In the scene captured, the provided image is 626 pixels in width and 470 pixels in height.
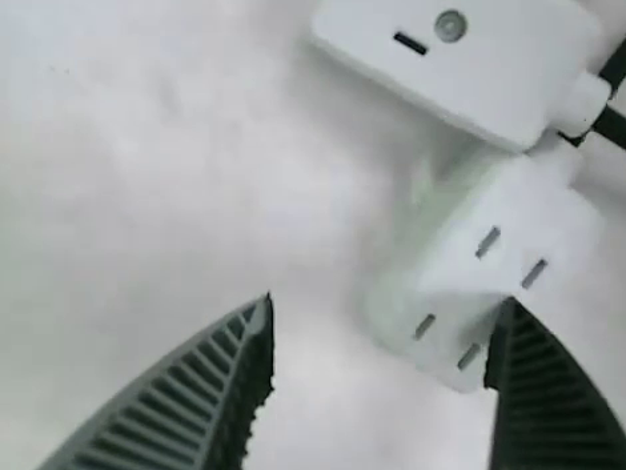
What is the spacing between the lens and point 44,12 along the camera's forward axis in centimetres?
11.4

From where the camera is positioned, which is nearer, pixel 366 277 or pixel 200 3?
pixel 200 3

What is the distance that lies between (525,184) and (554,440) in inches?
1.68

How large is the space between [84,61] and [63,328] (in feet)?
0.21

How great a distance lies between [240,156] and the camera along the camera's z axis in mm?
125

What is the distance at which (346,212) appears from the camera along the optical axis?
0.13 metres

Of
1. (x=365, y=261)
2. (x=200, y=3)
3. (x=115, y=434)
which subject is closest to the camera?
(x=115, y=434)

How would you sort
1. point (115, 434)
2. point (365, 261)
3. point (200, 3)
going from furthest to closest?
point (365, 261)
point (200, 3)
point (115, 434)

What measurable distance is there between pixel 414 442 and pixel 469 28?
0.10 m

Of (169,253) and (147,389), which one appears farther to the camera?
(169,253)

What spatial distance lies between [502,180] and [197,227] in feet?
0.21

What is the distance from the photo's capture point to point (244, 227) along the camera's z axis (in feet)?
0.43

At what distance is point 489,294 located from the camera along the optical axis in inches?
4.61

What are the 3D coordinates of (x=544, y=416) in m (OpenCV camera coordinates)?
(0.035, 0.027, 0.094)

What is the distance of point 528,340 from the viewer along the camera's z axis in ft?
0.36

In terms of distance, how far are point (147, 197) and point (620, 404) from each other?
0.12 metres

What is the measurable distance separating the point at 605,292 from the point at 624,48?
0.05 meters

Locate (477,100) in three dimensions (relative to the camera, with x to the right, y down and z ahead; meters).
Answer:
(0.027, -0.022, 0.100)

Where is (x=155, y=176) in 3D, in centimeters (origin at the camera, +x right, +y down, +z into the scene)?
(-3.4, -1.2, 12.8)

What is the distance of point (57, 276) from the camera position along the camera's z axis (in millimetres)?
138

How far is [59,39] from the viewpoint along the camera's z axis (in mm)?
116

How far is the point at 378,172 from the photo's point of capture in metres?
0.13

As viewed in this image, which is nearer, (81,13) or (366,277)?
(81,13)
